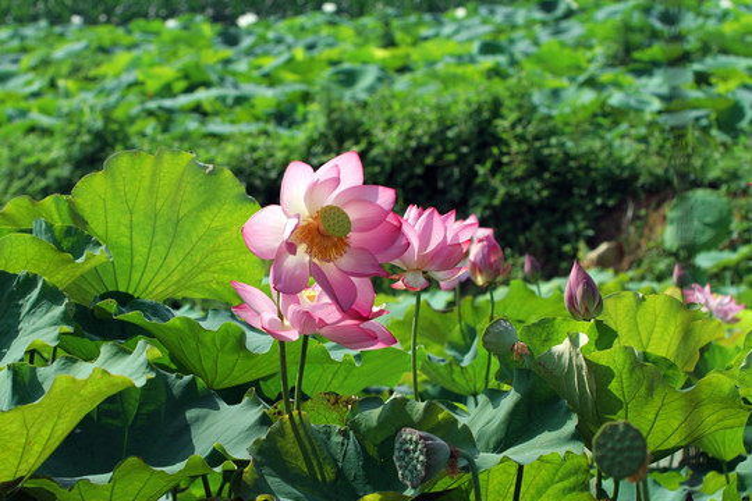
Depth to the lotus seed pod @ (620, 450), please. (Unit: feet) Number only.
5.7
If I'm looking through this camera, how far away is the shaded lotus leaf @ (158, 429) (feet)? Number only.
7.2
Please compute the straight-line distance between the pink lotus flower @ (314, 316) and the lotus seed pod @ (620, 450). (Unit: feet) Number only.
1.6
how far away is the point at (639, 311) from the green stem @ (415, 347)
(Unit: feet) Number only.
1.3
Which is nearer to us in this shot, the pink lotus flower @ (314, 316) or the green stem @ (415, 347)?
pink lotus flower
